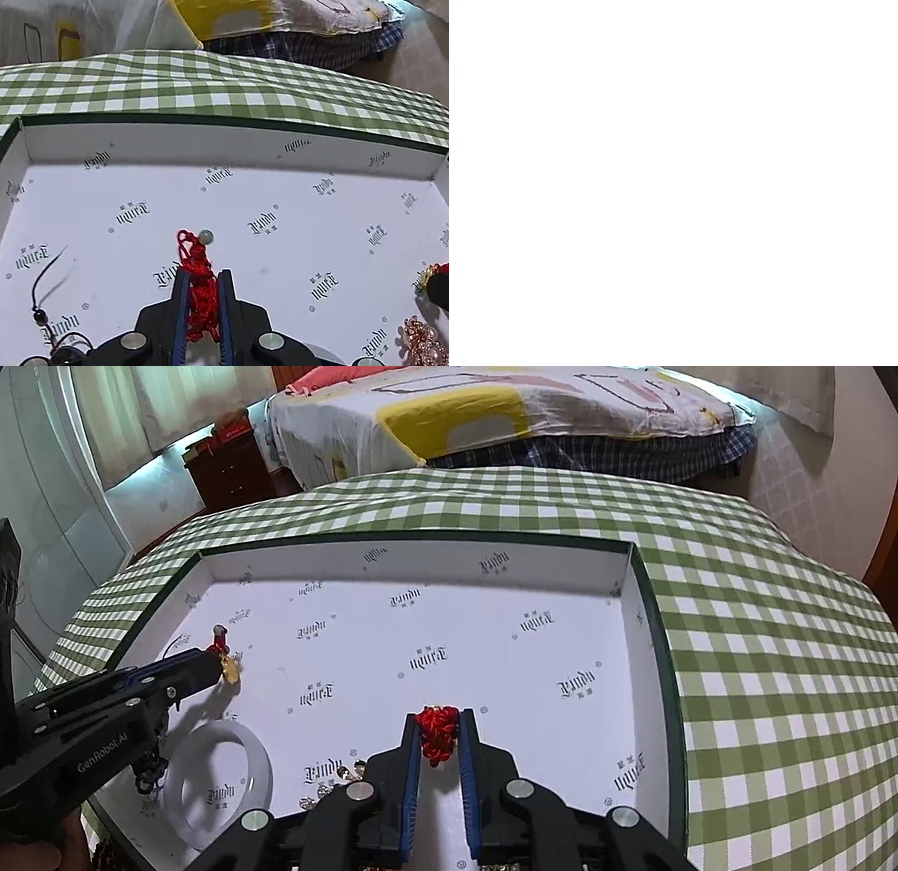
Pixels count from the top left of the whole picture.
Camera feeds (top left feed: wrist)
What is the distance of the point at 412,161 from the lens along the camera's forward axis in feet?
0.742

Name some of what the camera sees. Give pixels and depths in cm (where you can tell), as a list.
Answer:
- white box (312, 157): 21.1 cm
- red knotted cord (198, 281)

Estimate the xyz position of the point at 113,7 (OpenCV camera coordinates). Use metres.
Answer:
(-0.149, -0.246, 0.374)

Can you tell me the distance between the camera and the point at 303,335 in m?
0.132

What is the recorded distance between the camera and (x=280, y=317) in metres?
0.137

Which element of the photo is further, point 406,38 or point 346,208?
point 406,38

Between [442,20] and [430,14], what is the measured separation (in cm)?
6.5

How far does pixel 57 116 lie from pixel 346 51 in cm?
94.5

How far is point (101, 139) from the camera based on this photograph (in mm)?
179

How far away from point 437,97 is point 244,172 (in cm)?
164.1

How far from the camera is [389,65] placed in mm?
1429

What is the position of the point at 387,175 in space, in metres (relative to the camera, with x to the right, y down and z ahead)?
(0.130, -0.007, 0.230)

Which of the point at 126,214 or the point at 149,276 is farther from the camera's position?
the point at 126,214

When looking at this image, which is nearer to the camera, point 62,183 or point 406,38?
point 62,183

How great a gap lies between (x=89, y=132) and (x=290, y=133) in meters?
0.123

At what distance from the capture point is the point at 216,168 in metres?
0.201

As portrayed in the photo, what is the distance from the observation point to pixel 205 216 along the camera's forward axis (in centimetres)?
17.3

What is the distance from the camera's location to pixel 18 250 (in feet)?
0.440
